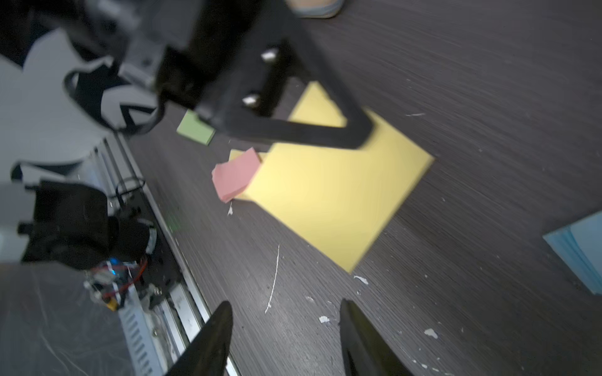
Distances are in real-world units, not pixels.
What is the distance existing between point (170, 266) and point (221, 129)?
0.293 metres

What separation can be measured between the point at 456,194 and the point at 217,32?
0.272 m

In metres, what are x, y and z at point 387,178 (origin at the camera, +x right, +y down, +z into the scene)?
(0.054, -0.006, 0.117)

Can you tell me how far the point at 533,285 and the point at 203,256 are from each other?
1.236 ft

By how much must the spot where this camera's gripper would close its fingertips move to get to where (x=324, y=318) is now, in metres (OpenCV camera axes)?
(0.039, 0.086, 0.144)

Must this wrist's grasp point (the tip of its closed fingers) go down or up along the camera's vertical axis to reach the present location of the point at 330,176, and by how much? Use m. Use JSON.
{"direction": "up", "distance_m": 0.058}

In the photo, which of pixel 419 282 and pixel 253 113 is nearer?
pixel 253 113

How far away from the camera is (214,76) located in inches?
3.95

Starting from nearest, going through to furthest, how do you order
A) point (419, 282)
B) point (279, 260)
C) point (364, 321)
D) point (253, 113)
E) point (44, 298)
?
point (364, 321) < point (253, 113) < point (419, 282) < point (279, 260) < point (44, 298)

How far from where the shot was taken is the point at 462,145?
9.87 inches

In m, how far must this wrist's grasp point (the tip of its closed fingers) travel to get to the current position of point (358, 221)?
0.056

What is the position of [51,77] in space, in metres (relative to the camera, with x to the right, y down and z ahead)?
(-0.449, -0.199, 0.395)

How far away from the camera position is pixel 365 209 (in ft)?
0.385

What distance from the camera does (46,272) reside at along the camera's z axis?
41.7 centimetres

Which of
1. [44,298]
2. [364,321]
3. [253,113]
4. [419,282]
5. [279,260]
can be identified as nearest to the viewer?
[364,321]

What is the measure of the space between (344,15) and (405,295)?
1.426 feet

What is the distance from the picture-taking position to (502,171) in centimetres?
22.9

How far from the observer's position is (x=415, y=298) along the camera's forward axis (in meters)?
0.219

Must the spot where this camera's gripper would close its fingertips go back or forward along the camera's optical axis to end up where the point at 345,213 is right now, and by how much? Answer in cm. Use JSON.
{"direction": "forward", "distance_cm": 2.3}

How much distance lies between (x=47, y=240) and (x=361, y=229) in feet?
1.011

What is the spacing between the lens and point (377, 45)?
1.110 feet

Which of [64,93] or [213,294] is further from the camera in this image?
[64,93]

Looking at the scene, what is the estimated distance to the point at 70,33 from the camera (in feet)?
0.364

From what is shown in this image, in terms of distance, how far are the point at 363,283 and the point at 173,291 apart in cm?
26.9

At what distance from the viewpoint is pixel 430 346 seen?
20.3 cm

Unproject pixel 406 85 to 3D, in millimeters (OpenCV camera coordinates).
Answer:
(166, -140, 299)
